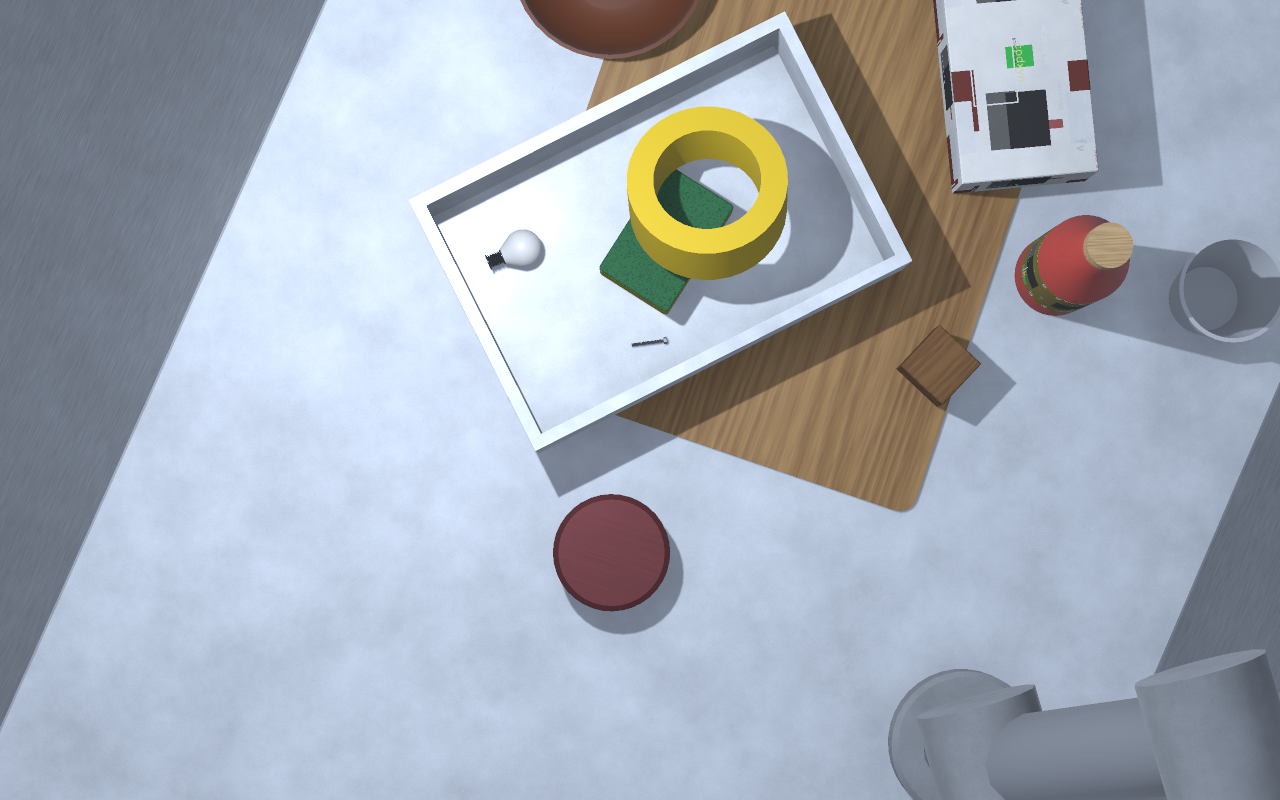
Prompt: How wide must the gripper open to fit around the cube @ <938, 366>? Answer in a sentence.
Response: From the image, the width of the cube @ <938, 366> is estimated at 4 centimeters.

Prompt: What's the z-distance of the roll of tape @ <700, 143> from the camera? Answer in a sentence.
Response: From the viewpoint of this photo, the roll of tape @ <700, 143> is 192 centimeters away.

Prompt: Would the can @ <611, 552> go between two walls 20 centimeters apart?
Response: Yes

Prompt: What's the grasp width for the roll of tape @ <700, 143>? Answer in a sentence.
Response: The estimated width of the roll of tape @ <700, 143> is 11 centimeters.

